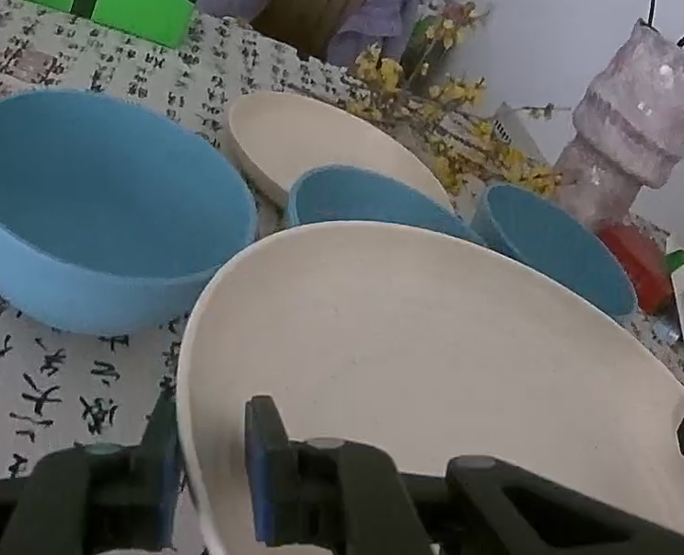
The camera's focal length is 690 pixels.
* **camera distance the surface at (508, 90) minus the surface at (269, 120):** 1260 mm.
* **range the surface at (148, 166) to the surface at (269, 120):** 239 mm.
* **depth difference (the surface at (176, 63) farther than the surface at (143, 482)):** 536 mm.
